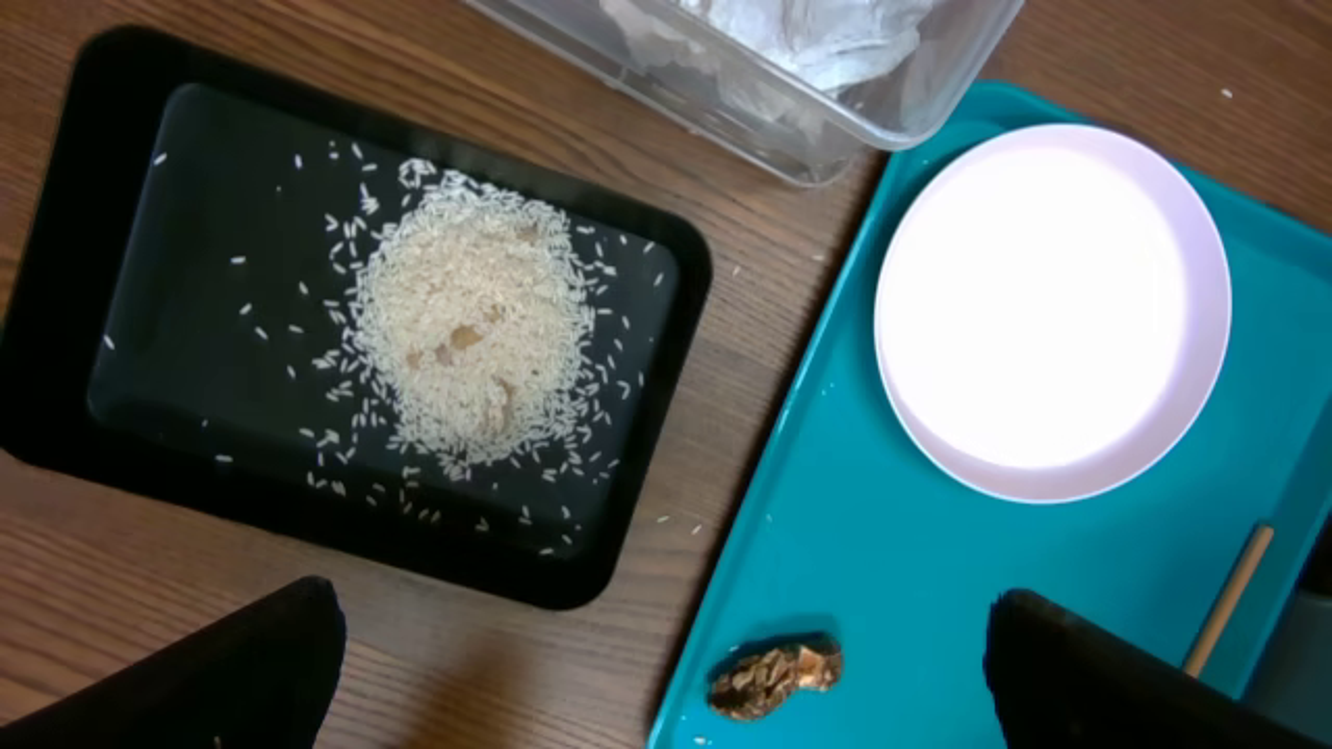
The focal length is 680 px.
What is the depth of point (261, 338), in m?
0.317
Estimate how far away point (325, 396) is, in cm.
32.2
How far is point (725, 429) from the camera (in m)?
0.345
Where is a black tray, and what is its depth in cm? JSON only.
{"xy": [127, 415], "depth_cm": 31.6}
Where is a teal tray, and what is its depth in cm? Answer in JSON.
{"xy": [877, 554], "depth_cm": 35.6}
